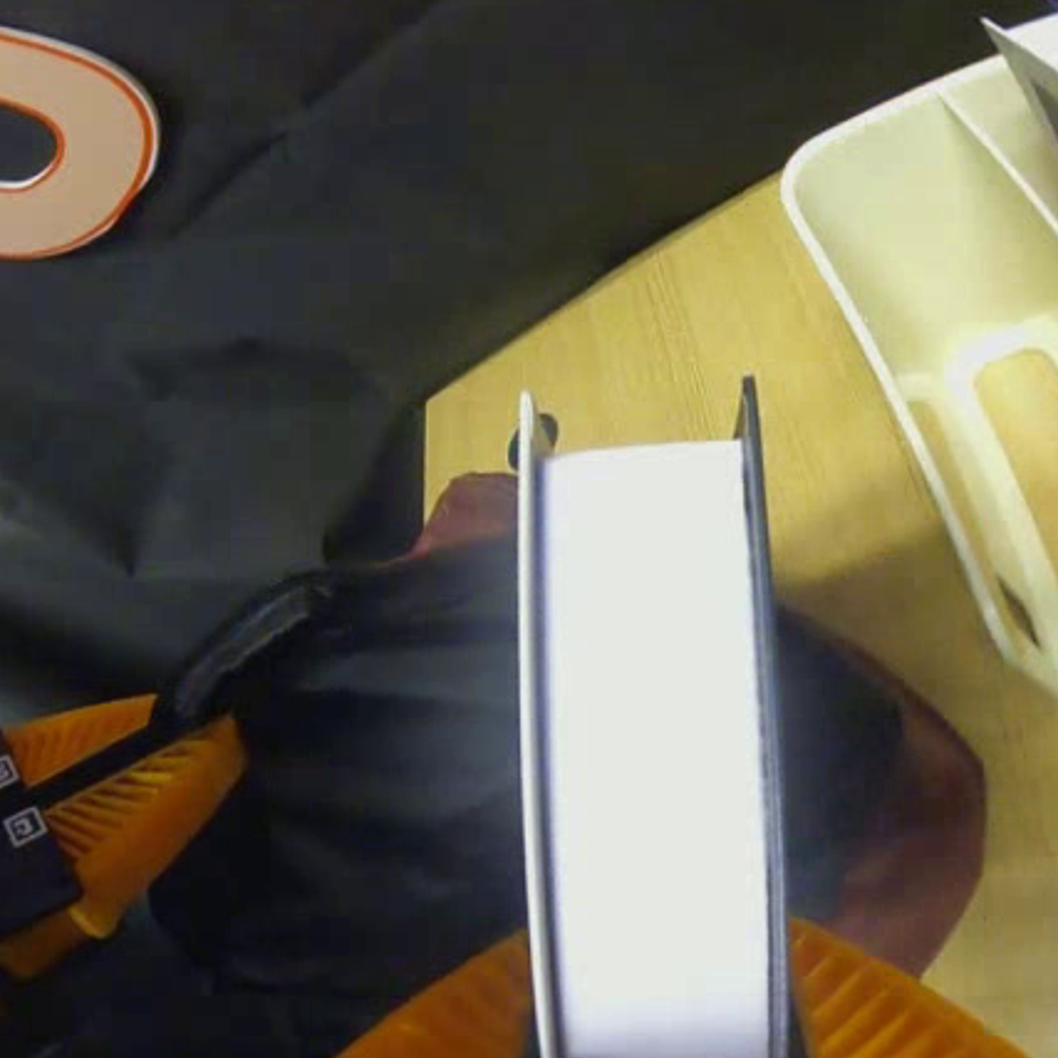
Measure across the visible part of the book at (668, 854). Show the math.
Real span ≈ 3.7 cm
Edge pixels: (528, 861), (778, 850)
Span in the image = √((778 - 528)² + (861 - 850)²) = 250 px
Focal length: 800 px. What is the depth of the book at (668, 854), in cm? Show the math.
Distance = focal length × real span / span in the image = 800 × 3.7 / 250 = 11.8 cm
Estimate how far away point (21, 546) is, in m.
0.535
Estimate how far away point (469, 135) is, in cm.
41.4
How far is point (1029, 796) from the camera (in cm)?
34.1
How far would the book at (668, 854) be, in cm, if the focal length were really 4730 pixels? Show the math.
Distance = focal length × real span / span in the image = 4730 × 3.7 / 250 = 70.0 cm
